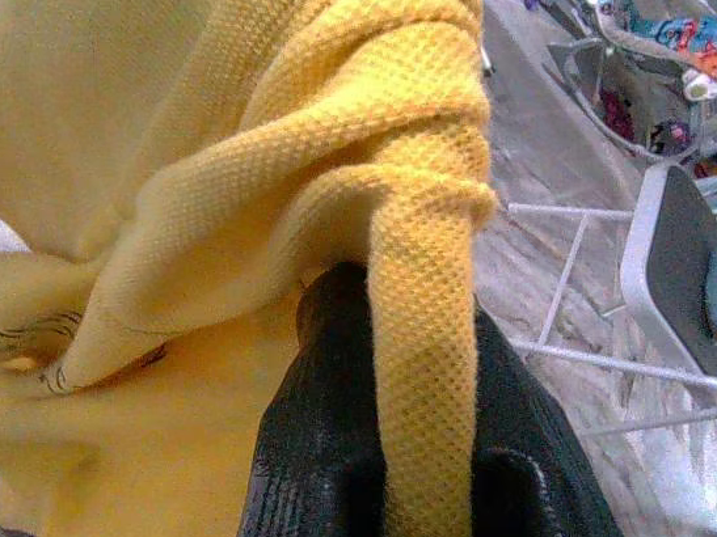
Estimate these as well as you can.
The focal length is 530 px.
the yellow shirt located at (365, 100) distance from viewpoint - 2.4 in
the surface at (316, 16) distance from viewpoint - 2.5 in
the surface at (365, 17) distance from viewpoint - 2.4 in
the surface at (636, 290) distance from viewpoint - 32.5 in
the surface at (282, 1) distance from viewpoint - 2.6 in
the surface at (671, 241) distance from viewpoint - 35.2 in
